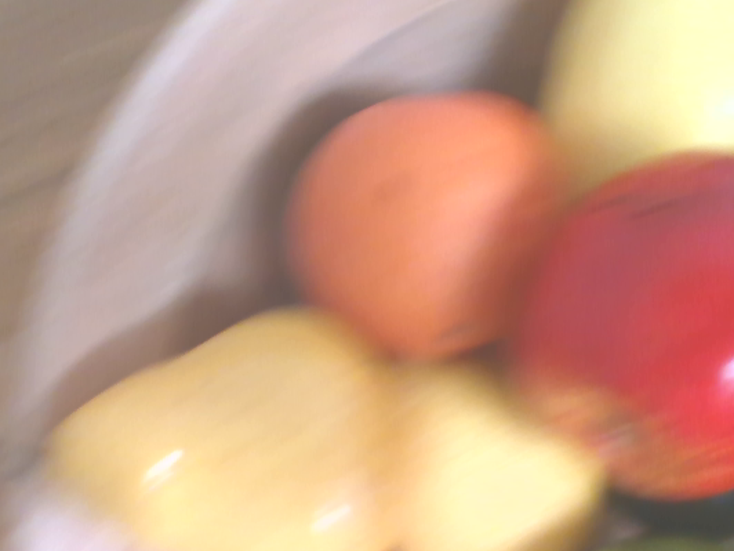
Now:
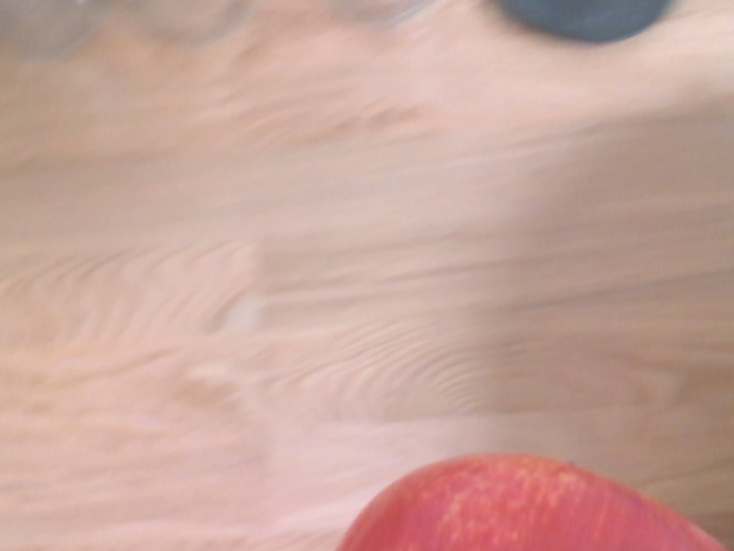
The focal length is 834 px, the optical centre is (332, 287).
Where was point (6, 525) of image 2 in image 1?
out of view
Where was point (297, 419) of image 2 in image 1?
out of view
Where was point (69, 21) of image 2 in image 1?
out of view
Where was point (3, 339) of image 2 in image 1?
out of view
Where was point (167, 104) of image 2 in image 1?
out of view
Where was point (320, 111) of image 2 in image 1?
out of view
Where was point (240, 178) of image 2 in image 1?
out of view
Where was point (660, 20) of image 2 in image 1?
out of view
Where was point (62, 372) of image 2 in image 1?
out of view
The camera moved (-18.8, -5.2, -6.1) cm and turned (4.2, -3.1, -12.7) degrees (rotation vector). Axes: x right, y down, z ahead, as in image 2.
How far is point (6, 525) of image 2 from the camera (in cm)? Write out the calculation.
In image 1: out of view, so can't triangulate
Depth ≈ 40.0 cm
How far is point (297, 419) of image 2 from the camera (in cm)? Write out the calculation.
In image 1: out of view, so can't triangulate
Depth ≈ 39.7 cm
